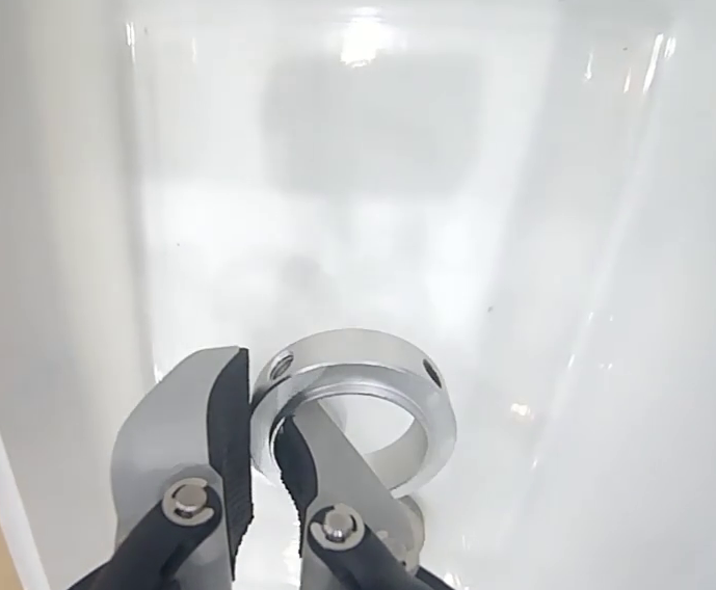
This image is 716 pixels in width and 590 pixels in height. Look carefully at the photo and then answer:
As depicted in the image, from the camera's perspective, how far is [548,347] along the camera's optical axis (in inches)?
8.04

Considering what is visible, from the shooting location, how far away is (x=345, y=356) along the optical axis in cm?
13.3

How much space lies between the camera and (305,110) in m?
0.18

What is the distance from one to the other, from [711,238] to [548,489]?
0.374 feet

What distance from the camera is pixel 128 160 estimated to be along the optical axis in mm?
185

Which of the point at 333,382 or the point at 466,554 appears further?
the point at 466,554

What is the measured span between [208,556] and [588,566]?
21.8cm

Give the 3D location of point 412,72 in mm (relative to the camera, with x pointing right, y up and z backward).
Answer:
(16, 69, -176)

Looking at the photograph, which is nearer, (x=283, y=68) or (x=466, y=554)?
(x=283, y=68)

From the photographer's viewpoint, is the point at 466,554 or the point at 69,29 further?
the point at 466,554

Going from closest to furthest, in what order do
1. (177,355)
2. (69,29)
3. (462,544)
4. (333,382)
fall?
(333,382) → (69,29) → (177,355) → (462,544)

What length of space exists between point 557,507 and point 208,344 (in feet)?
0.57

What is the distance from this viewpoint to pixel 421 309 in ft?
0.66

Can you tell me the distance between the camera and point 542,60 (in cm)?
17.5

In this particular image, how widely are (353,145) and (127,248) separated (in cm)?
9.6

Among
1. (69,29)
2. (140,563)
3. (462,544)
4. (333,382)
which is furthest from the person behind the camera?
(462,544)

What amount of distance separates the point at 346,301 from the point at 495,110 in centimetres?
7.9

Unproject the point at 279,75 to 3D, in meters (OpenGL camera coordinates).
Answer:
(-0.026, 0.072, -0.176)

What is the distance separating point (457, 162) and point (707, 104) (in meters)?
0.07

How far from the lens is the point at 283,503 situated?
0.772 ft

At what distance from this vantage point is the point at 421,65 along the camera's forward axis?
0.17 m

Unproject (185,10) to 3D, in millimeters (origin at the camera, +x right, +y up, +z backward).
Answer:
(-56, 92, -170)

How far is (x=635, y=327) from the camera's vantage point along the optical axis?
19.8cm
